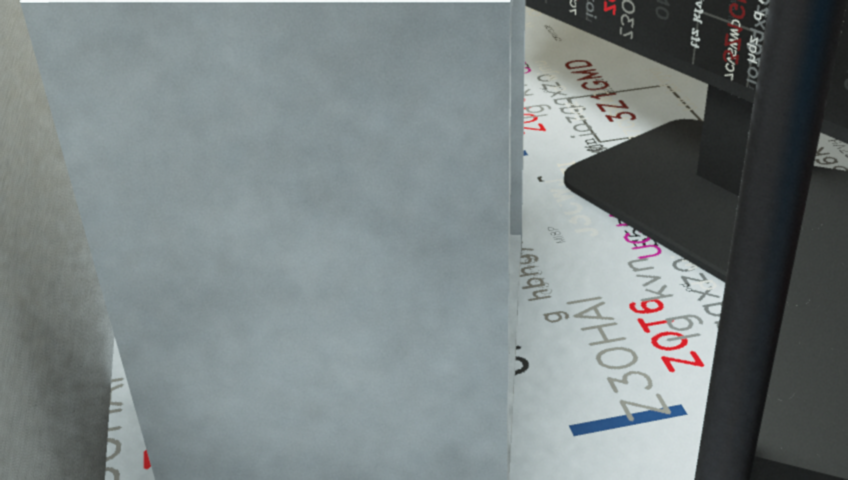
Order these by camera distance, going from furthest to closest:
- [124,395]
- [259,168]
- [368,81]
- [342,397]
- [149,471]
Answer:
[124,395] → [149,471] → [342,397] → [259,168] → [368,81]

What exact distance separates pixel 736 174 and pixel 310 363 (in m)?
0.46

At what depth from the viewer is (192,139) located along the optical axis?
0.43 meters

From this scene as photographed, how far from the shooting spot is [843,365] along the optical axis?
1.082ft

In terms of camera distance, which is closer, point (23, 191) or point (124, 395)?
point (23, 191)

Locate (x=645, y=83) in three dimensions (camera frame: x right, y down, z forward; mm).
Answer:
(226, -160, 1024)

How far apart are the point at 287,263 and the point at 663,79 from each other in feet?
2.20

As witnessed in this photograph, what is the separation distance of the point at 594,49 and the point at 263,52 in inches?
29.57

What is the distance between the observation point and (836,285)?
0.36m

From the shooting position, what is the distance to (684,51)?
0.80 meters

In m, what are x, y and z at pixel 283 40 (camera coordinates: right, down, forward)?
(-0.056, -0.079, 0.398)

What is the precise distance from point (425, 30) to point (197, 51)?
93 millimetres

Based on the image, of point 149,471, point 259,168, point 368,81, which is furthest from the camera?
point 149,471

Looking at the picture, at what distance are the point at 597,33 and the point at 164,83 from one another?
542 mm

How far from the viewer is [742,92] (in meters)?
0.77

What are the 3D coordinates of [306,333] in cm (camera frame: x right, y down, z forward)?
(-5.7, 4.5, 48.5)

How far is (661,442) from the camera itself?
61.6cm

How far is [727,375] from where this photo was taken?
0.28m

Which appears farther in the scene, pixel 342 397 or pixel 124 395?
pixel 124 395

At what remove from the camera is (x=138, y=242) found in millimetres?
464

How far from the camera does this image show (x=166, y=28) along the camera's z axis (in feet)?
1.32

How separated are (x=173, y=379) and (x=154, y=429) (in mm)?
41

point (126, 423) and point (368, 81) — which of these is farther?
point (126, 423)
